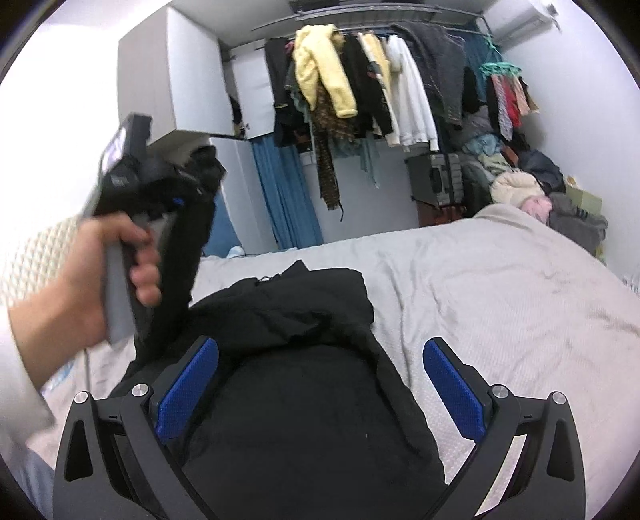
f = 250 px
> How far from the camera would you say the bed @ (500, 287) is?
425 mm
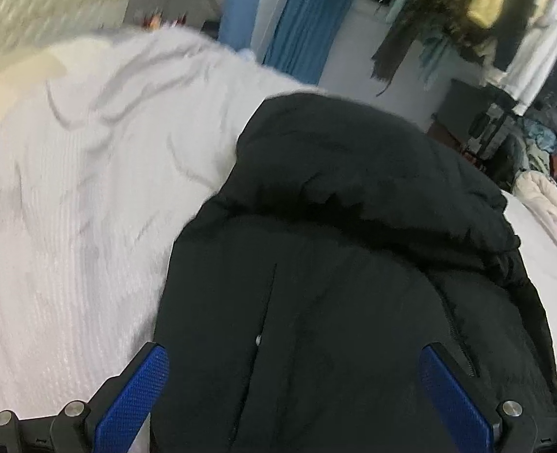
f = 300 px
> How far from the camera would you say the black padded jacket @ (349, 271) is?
285 mm
